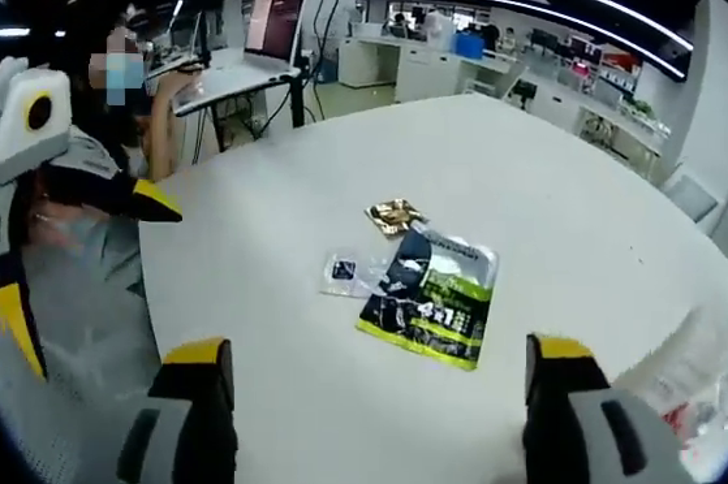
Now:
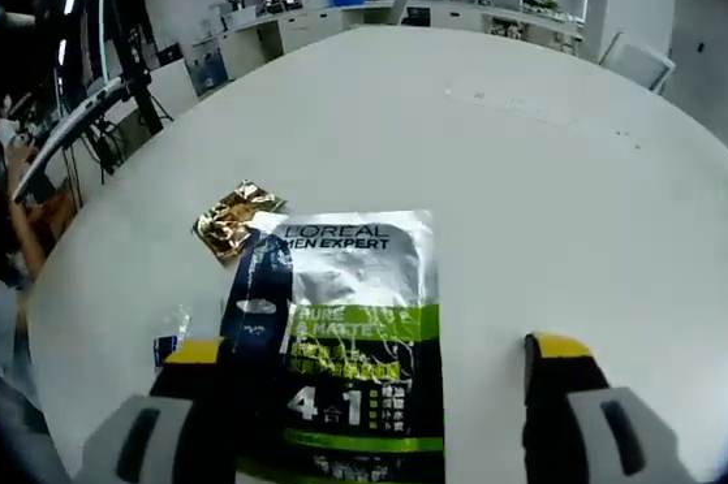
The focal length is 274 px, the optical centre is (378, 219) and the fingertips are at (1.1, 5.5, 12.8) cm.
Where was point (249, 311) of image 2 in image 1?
[405, 265]
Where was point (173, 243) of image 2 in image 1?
[342, 213]
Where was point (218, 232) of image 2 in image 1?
[386, 220]
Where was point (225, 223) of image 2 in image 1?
[390, 217]
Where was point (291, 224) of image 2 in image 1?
[432, 233]
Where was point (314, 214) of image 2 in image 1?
[443, 232]
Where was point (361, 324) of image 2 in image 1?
[458, 285]
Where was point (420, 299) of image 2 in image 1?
[485, 285]
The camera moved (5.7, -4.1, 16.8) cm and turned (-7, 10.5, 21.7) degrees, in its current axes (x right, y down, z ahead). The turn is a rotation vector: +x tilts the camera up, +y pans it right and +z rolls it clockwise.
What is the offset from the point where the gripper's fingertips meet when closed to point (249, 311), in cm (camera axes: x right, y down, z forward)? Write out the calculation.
Match in image 1: (405, 265)
Lens distortion: too large to triangulate
Estimated depth ≈ 13.3 cm
Right of the camera ≈ -7.1 cm
Down from the camera ≈ 5.1 cm
Offset = (right, down, depth) - fingertips = (-7.1, 5.1, 13.3) - (1.1, 5.5, 12.8) = (-8.2, -0.4, 0.5) cm
Between the fingers? no
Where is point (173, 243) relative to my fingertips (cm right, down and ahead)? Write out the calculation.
Match in image 1: (342, 213)
Lens distortion: too large to triangulate
Estimated depth ≈ 17.4 cm
Right of the camera ≈ -16.4 cm
Down from the camera ≈ 2.0 cm
Offset = (right, down, depth) - fingertips = (-16.4, 2.0, 17.4) - (1.1, 5.5, 12.8) = (-17.5, -3.5, 4.6) cm
Between the fingers? no
